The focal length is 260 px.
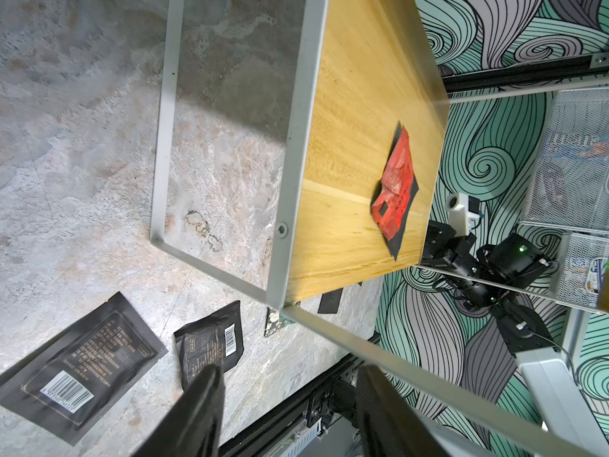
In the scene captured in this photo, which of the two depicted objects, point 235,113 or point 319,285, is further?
point 235,113

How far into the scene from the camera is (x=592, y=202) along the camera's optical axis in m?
0.55

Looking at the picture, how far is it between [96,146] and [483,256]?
583 millimetres

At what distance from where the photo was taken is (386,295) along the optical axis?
0.85 m

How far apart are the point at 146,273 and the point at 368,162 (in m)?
0.21

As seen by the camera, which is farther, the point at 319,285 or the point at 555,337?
the point at 555,337

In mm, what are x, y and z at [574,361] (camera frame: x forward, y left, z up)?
(605, -607, -281)

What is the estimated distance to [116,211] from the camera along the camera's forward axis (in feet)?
0.65

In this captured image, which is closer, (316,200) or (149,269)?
(316,200)

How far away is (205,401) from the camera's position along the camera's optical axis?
0.242 feet

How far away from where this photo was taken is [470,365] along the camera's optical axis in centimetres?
71.6

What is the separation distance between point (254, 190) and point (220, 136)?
72 millimetres

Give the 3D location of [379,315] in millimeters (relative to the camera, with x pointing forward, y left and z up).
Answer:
(856, -245, -268)

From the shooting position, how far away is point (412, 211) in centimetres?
28.4

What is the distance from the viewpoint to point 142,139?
0.20m

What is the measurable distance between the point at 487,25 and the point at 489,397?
0.83m

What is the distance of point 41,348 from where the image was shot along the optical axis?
173mm

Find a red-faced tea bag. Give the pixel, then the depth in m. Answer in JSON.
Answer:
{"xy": [397, 185], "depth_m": 0.211}
